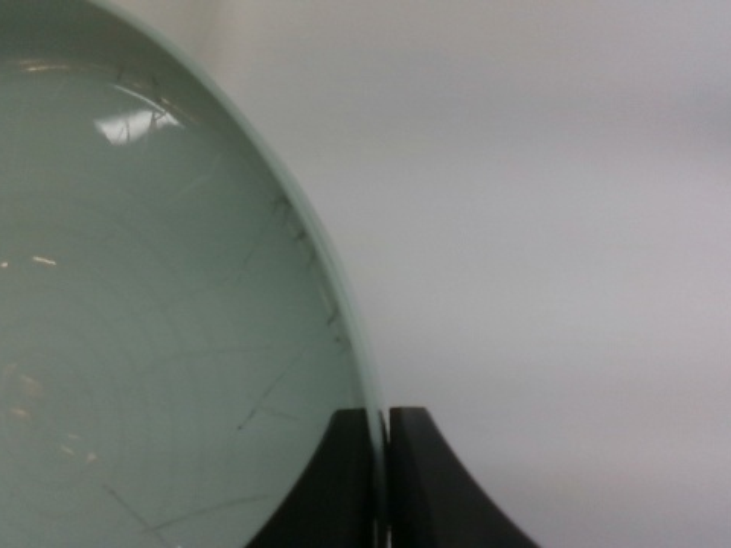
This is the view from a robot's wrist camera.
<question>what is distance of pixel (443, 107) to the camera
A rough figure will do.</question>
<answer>Looking through the camera, pixel (443, 107) is about 25 cm away.</answer>
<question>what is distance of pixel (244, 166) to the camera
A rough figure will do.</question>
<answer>Looking through the camera, pixel (244, 166) is about 25 cm away.</answer>
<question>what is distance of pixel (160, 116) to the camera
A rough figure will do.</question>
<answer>Looking through the camera, pixel (160, 116) is about 15 cm away.</answer>
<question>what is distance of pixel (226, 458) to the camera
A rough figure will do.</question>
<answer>Looking through the camera, pixel (226, 458) is about 15 cm away.</answer>
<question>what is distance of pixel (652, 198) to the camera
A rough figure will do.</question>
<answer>Looking through the camera, pixel (652, 198) is about 25 cm away.</answer>
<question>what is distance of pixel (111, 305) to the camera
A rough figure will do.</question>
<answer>Looking through the camera, pixel (111, 305) is about 15 cm away.</answer>
